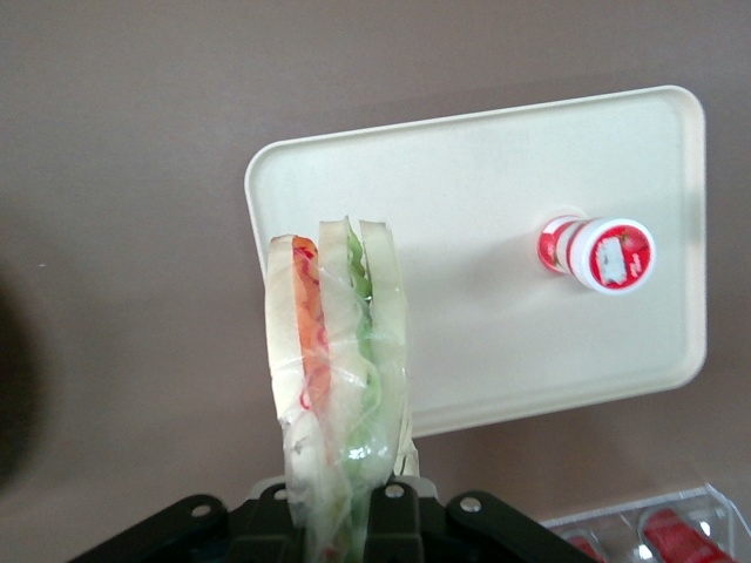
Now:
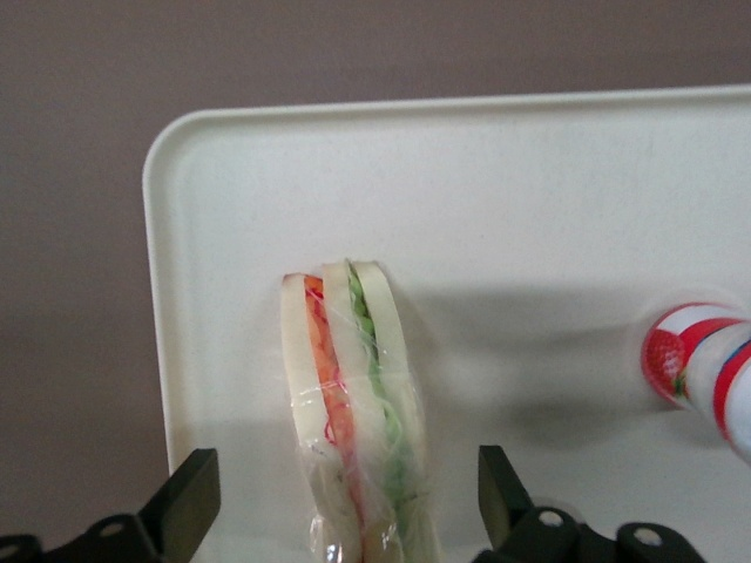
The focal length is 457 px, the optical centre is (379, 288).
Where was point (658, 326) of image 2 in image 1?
[544, 231]
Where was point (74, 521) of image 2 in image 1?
[218, 408]
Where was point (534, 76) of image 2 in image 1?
[462, 102]
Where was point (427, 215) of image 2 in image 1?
[413, 187]
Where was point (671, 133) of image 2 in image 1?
[537, 126]
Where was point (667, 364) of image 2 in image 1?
[548, 249]
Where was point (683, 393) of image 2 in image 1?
[557, 263]
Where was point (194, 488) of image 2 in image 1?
on the gripper
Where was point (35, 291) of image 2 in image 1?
[174, 266]
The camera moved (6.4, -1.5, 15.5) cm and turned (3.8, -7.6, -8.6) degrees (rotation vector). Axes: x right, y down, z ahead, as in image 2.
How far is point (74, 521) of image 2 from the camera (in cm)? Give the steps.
Match in image 1: (218, 408)
Lens distortion: small
Corrected for the turn = (218, 408) rotated by (-3.8, 7.6, 8.6) degrees = (263, 415)
Parallax in x = 263 − 74 = 189 px
Pixels from centre = 263 − 379 = -116 px
Depth = (focal length × move right − pixels from centre × move ahead) ÷ parallax = (457 × 6.4 − (-116) × 15.5) ÷ 189 = (2924.8 − (-1798)) ÷ 189 = 4722.8 ÷ 189 = 25.0 cm
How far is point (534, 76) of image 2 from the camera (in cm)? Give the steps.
Match in image 1: (462, 102)
Lens distortion: small
Corrected for the turn = (462, 102) rotated by (-3.8, 7.6, 8.6) degrees = (549, 149)
Parallax in y = 149 − 76 = 73 px
Pixels from centre = 149 − 288 = -139 px
Depth = (focal length × move down − pixels from centre × move ahead) ÷ parallax = (457 × (-1.5) − (-139) × 15.5) ÷ 73 = (-685.5 − (-2154.5)) ÷ 73 = 1469 ÷ 73 = 20.1 cm
